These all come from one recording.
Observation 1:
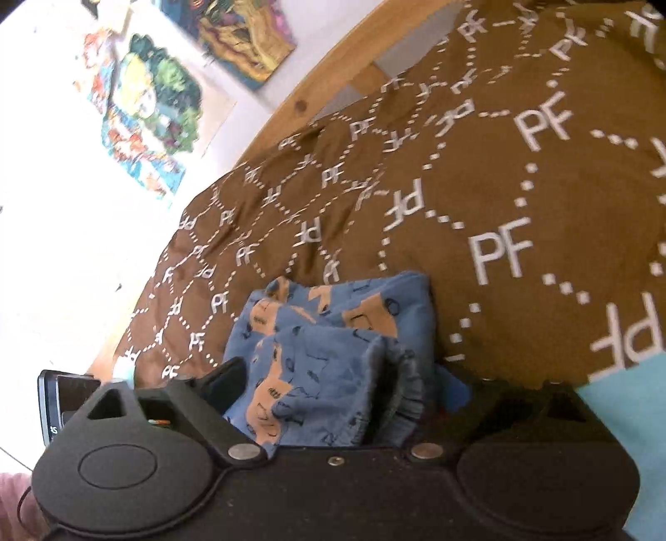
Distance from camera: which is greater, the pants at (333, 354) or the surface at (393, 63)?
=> The surface at (393, 63) sits farther back.
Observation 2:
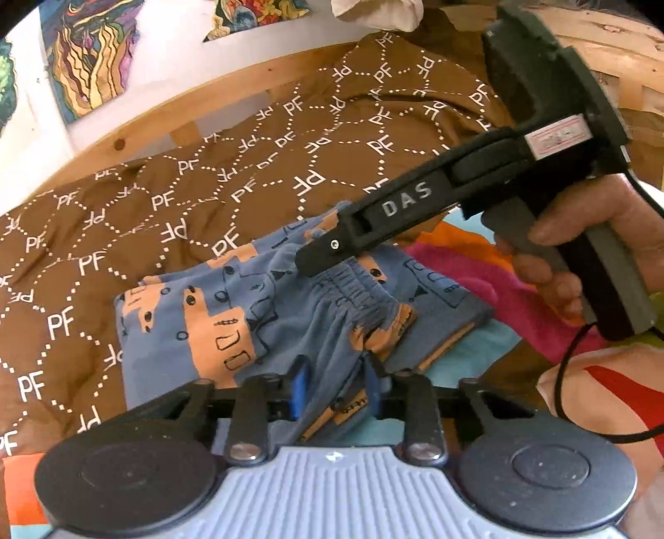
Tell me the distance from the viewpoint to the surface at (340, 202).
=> 26.5 centimeters, roughly.
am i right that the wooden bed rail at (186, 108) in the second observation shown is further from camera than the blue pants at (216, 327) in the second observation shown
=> yes
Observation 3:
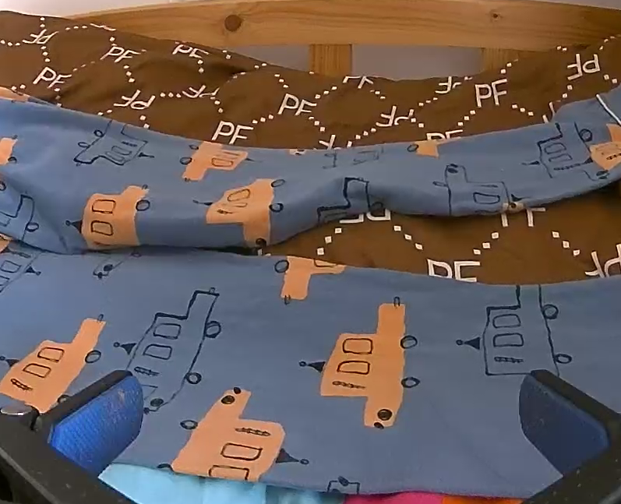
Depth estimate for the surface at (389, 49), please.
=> Looks like 60.3 centimeters.
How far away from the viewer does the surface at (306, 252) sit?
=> 36.7 centimeters, roughly.
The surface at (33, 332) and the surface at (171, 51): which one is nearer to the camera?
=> I'd say the surface at (33, 332).
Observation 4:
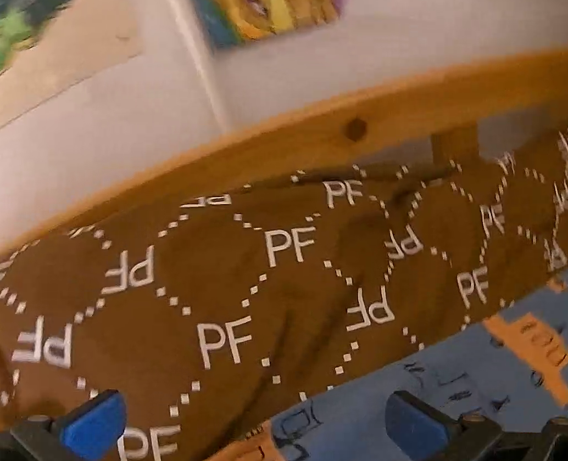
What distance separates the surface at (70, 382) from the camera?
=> About 21.5 centimeters from the camera.
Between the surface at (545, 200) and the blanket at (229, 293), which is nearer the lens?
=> The blanket at (229, 293) is closest.
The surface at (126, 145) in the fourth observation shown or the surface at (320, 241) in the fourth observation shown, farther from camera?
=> The more distant is the surface at (126, 145) in the fourth observation shown.
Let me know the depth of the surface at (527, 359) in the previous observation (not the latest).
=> That's 27.6 centimeters.
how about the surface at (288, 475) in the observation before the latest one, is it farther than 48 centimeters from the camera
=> no
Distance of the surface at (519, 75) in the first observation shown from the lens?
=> About 13.6 centimeters.
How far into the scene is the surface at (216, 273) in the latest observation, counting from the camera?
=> It's about 28.7 centimeters away.
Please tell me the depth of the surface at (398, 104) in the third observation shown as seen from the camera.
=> I'd estimate 56.7 centimeters.
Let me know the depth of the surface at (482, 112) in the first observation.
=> The camera is 15.1 centimeters from the surface at (482, 112) in the first observation.
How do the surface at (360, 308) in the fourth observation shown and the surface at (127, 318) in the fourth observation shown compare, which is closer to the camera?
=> The surface at (127, 318) in the fourth observation shown is closest.
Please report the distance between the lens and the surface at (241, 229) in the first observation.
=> Roughly 44.4 centimeters from the viewpoint.
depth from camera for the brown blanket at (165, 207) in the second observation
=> It's about 35.1 centimeters away.
